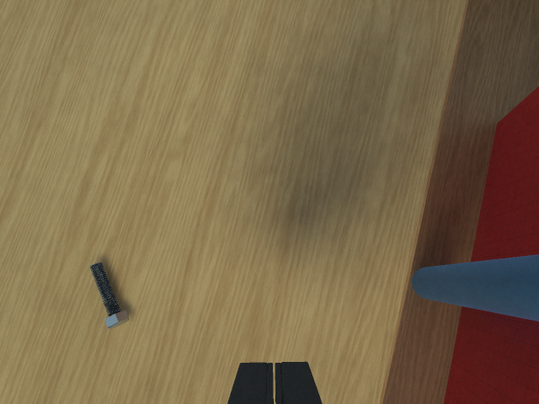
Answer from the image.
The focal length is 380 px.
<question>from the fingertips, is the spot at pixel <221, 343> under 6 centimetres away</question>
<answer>no</answer>
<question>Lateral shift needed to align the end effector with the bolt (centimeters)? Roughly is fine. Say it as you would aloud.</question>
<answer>ten centimetres to the left</answer>
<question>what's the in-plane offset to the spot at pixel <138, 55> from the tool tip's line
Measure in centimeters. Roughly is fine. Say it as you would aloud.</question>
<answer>ten centimetres to the left, fifteen centimetres up</answer>
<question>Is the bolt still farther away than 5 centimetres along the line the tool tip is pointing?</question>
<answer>yes</answer>
